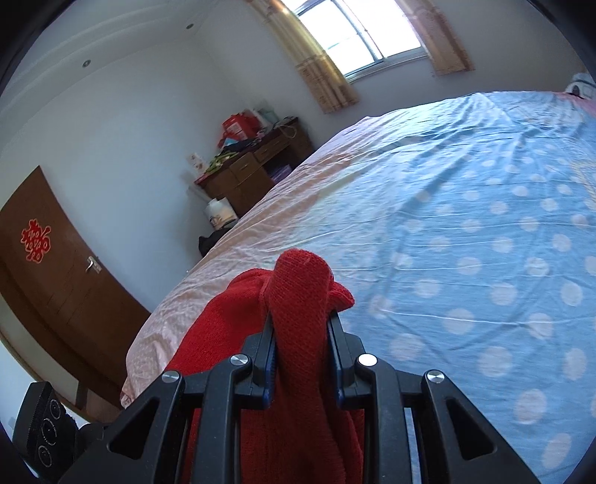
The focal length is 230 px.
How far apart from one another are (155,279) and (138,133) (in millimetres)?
1412

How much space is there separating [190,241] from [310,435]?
219.1 centimetres

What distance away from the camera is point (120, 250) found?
150.9cm

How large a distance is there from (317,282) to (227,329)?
67mm

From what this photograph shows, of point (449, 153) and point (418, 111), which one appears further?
point (418, 111)

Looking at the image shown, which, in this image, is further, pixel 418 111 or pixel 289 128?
pixel 289 128

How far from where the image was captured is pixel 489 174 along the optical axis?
0.270 m

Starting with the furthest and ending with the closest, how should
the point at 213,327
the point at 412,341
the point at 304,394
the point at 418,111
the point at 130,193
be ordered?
the point at 130,193 → the point at 418,111 → the point at 412,341 → the point at 213,327 → the point at 304,394

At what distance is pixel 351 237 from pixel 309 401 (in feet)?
0.999

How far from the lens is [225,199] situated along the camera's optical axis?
1.952 metres

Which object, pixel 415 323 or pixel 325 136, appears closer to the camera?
pixel 415 323

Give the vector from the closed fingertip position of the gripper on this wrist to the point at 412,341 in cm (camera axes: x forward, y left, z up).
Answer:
(4.8, -9.9, -4.0)

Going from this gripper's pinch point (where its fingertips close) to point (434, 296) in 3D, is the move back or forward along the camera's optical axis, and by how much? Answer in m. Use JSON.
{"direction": "forward", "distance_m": 0.069}

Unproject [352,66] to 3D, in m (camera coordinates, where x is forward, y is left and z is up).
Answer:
(1.552, -0.495, 1.771)

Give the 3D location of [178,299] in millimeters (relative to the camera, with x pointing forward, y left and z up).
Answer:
(517, 309, -111)

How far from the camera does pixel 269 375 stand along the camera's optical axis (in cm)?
7.2

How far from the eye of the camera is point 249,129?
84.08 inches

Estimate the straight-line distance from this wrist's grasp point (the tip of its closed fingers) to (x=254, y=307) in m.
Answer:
0.029

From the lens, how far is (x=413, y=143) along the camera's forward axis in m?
0.518

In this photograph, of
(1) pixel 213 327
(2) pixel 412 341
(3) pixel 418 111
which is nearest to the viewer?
(1) pixel 213 327

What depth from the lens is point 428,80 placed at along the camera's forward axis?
1.251 metres

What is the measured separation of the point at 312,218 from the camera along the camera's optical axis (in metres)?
0.487

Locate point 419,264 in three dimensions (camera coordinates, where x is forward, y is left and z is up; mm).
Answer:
(239, -138, -10)

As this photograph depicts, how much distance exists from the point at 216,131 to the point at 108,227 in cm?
149.6

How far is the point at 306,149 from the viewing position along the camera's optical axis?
2.279m

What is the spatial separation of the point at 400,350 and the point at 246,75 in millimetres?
2971

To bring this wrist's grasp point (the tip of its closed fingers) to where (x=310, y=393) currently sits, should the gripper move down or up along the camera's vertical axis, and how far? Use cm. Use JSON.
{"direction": "down", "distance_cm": 1.9}
